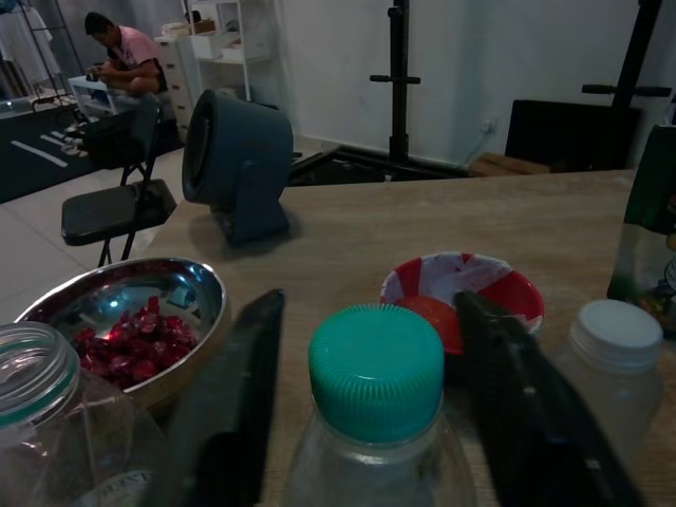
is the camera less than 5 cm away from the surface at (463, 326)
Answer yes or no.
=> No
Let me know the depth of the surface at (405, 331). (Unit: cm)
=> Estimated at 9.4 cm.
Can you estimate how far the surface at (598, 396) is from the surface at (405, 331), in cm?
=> 18.1 cm
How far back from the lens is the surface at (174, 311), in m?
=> That's 0.381 m.
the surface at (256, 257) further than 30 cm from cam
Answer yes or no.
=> Yes
